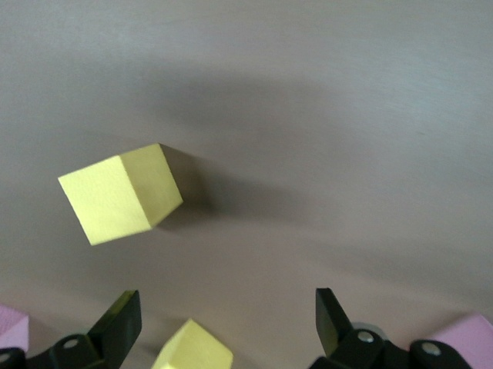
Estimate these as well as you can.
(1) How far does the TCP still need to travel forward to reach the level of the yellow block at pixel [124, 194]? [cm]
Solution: 5.6 cm
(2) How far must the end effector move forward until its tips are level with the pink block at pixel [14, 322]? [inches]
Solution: 7.7 in
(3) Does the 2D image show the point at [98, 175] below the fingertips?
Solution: No
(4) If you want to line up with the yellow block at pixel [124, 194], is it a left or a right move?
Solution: Left
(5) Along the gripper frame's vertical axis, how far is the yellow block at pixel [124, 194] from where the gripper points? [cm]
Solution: Up by 4.8 cm
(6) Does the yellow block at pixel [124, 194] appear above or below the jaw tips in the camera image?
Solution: Above
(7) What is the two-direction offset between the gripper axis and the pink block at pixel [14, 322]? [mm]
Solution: Left by 281 mm, down by 136 mm
